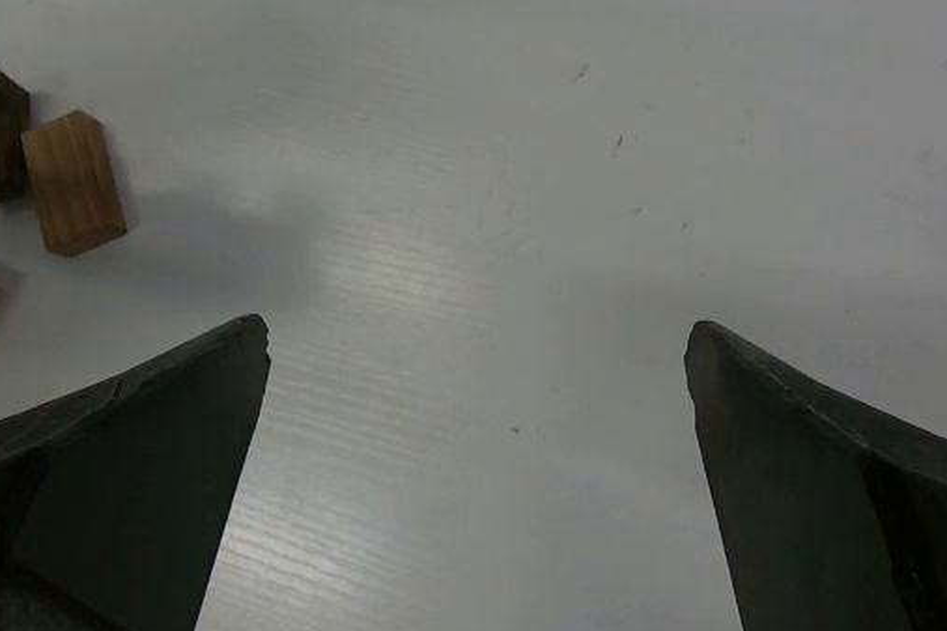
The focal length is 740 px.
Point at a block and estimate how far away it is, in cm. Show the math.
Pixel: (81, 213)
Endpoints: (56, 119), (89, 250)
Apparent span = √((89 - 56)² + (250 - 119)²) = 135 px
Actual span ≈ 6.1 cm
Depth = focal length × actual span / apparent span = 740 × 6.1 / 135 = 33.4 cm
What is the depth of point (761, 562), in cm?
10.7
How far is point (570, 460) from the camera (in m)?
0.277
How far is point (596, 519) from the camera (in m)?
0.271
